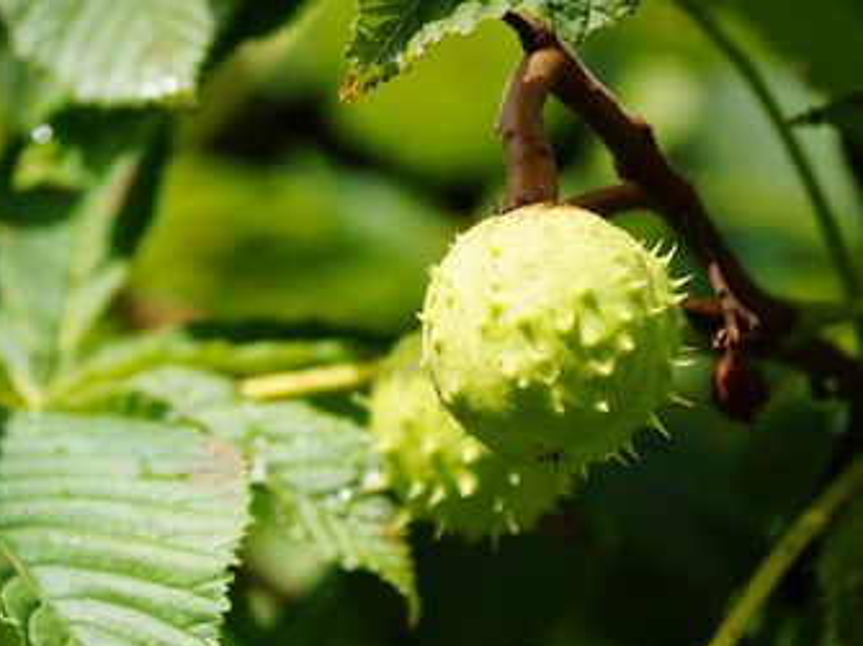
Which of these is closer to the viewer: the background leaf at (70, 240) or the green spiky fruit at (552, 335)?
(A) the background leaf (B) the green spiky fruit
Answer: B
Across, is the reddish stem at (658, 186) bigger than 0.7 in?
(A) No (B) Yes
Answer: A
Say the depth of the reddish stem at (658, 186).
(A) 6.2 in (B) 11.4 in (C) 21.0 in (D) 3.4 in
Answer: C
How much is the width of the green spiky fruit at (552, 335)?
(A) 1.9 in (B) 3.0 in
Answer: A
